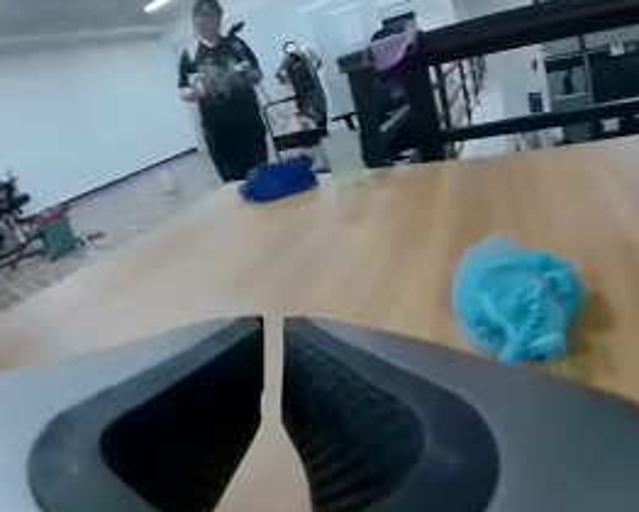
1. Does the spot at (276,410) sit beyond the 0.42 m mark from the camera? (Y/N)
N
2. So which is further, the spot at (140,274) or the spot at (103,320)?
The spot at (140,274)
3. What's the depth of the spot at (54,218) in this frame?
2.96 m
